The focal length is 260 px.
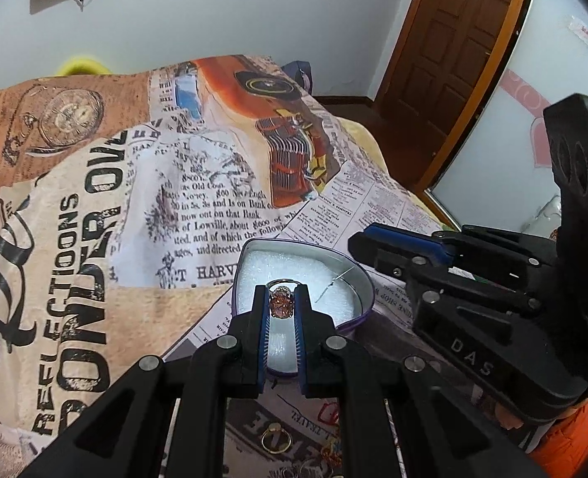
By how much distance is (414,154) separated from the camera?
1.616 meters

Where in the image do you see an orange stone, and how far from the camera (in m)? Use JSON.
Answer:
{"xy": [281, 302], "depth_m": 0.124}

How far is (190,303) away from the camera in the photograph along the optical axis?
17.3cm

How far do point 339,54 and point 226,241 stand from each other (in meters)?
1.793

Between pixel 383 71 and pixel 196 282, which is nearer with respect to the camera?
pixel 196 282

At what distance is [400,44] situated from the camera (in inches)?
54.73

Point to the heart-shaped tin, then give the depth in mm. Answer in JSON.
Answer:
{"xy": [359, 276], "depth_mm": 181}

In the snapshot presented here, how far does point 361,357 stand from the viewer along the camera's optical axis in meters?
0.073

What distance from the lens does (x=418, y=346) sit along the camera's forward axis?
0.174m

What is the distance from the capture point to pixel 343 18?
1.154 meters

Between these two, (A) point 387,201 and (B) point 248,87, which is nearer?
(A) point 387,201

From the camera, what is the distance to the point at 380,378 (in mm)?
67

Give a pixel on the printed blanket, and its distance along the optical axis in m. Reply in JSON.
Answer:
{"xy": [74, 252], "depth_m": 0.153}

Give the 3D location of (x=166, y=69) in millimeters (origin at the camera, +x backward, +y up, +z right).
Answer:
(-511, 455, -340)

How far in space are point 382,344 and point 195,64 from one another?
0.701m

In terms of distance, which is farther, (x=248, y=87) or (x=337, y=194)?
(x=248, y=87)

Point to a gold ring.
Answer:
(276, 438)

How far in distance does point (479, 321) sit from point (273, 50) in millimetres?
1566

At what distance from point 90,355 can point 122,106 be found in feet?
1.336

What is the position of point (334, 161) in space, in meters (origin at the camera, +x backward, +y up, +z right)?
(-0.317, 0.100, 0.053)

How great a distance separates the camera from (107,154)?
0.194 m
